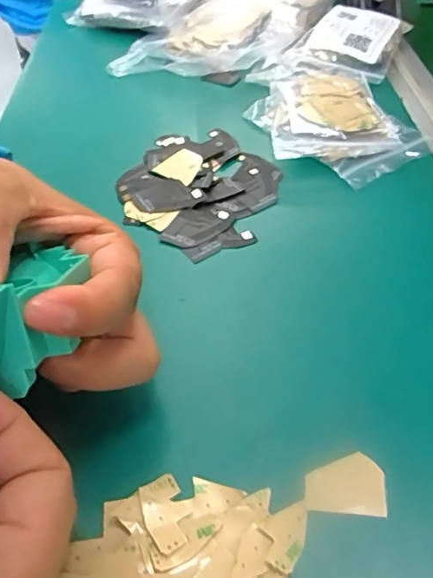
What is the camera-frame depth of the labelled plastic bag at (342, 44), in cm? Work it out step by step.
Edges: (285, 52), (386, 73)
Real span across the view ≈ 8.5 cm
Span in the image = √((386 - 285)² + (73 - 52)²) = 103 px
Focal length ≈ 530 px
Distance from the camera = focal length × real span / span in the image = 530 × 8.5 / 103 = 43.7 cm
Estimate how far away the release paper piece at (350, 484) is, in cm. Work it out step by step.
Edges: (304, 484), (385, 484)
Real span across the view ≈ 3.1 cm
Span in the image = 385 - 304 = 81 px
Distance from the camera = focal length × real span / span in the image = 530 × 3.1 / 81 = 20.3 cm
